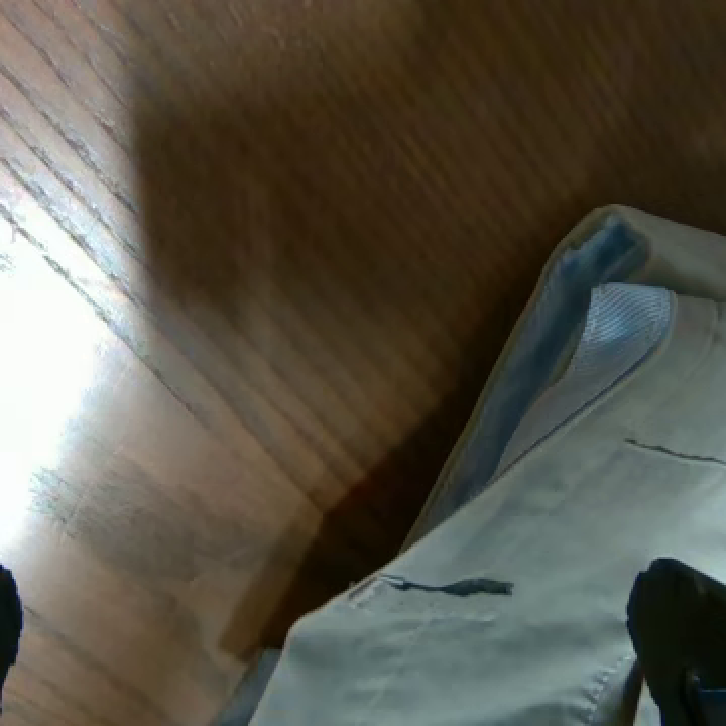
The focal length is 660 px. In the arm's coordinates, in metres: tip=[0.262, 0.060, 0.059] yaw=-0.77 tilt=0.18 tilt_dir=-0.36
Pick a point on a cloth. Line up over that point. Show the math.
Cloth: pixel (718, 420)
Going straight down, the gripper lands at: (274, 390)
Gap right in the image ≈ 0.126 m
Gap up in the image ≈ -0.017 m
Image right, in the arm's axes = (cos(yaw), sin(yaw)) = (cos(-0.77), sin(-0.77)) = (0.718, -0.696)
Image up, in the arm's axes = (-sin(yaw), cos(yaw)) = (0.696, 0.718)
Move = gap right × image right + gap up × image up = 0.126 × (0.718, -0.696) + (-0.017) × (0.696, 0.718) = (0.079, -0.100) m
Goal = tip + move = (0.262, 0.060) + (0.079, -0.100) = (0.341, -0.040) m
Distance to move = √(0.079² + (-0.100)²) = 0.127 m
Lined up to begin with (within 0.02 m)? 0.127 ≥ 0.02, so no
